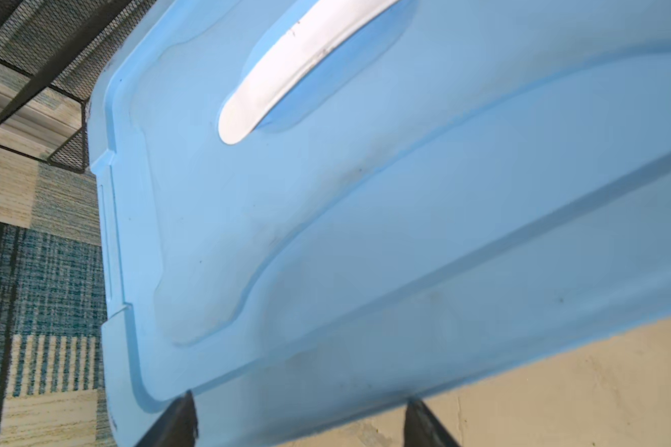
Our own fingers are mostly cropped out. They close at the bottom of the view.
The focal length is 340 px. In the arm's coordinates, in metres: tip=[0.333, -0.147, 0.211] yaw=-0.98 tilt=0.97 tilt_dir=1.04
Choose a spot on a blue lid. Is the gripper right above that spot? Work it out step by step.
Blue lid: pixel (463, 194)
Where the gripper would land: (322, 414)
Gap right in the image: about 0.051 m
Gap up in the image: about 0.057 m
Image right, in the arm's axes = (cos(yaw), sin(yaw)) = (cos(-0.98), sin(-0.98)) = (0.557, -0.830)
Image up, in the arm's axes = (-sin(yaw), cos(yaw)) = (0.830, 0.557)
Move = gap right * image right + gap up * image up = 0.051 * (0.557, -0.830) + 0.057 * (0.830, 0.557) = (0.076, -0.011) m
Target = tip + move = (0.333, -0.147) + (0.076, -0.011) = (0.409, -0.158) m
Length of the move = sqrt(0.076^2 + (-0.011)^2) = 0.077 m
Lined up (within 0.02 m)? 0.077 >= 0.02, so no
